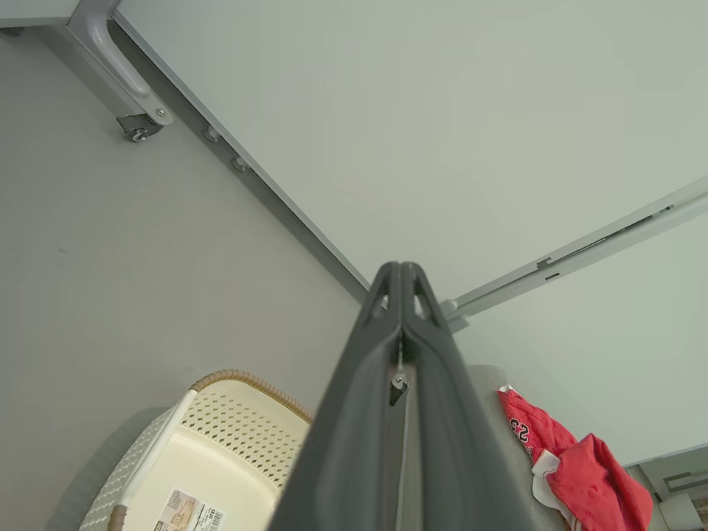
What's the distance to pixel (x=61, y=495) from the camera position in mm? Just the number.
Answer:
403
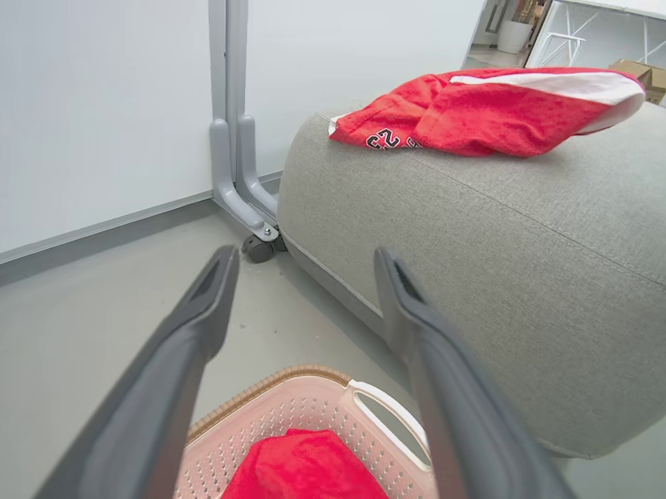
What's the distance to the basket located at (x=298, y=401) from the camera position in mm? Just the number.
Answer:
384
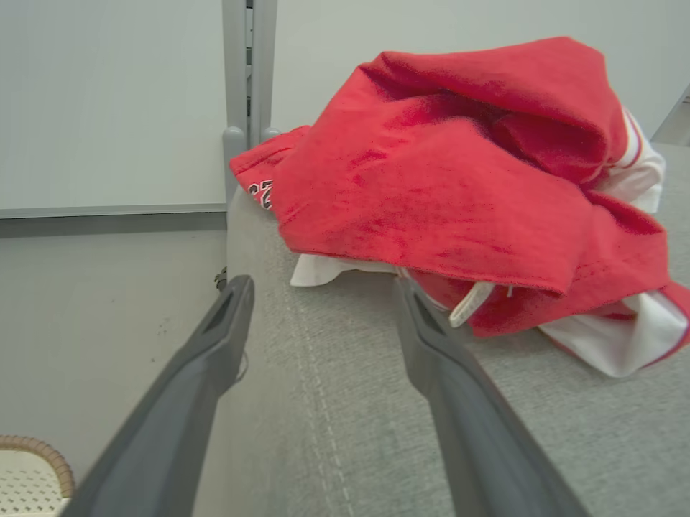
What's the distance to the grey seat located at (x=570, y=430) from the camera position in mm? Just the number.
Answer:
153
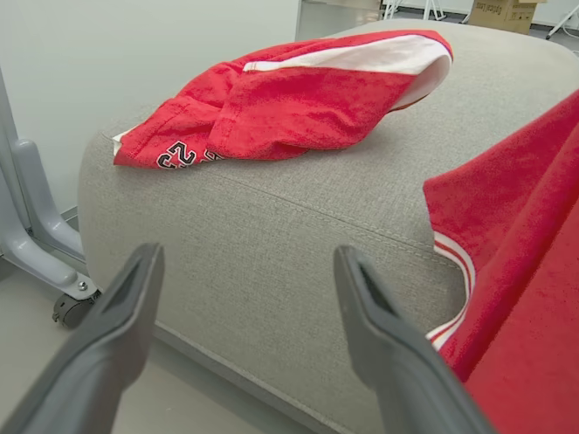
What's the distance to pixel (x=508, y=84) from the camera position in mm? Just the number.
Answer:
636
